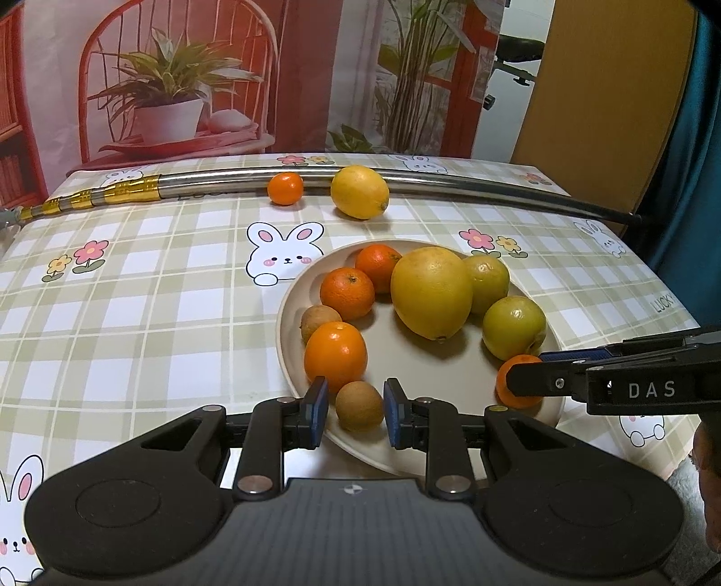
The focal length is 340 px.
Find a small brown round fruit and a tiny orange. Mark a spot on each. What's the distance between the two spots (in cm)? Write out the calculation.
Small brown round fruit: pixel (358, 405), depth ≈ 13.9 cm
Tiny orange: pixel (285, 189), depth ≈ 30.9 cm
Gap across the image ≈ 16.9 cm
Depth gap = 30.9 - 13.9 = 17.0 cm
Distance = sqrt(gap across the image^2 + depth gap^2) = sqrt(16.9^2 + 17.0^2) = 24.0 cm
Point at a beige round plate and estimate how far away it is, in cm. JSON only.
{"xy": [287, 316], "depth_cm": 19.6}
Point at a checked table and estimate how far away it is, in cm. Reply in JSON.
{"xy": [136, 293], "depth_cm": 21.8}
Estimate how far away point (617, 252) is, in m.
0.374
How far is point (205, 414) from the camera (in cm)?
8.9
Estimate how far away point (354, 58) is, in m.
0.507
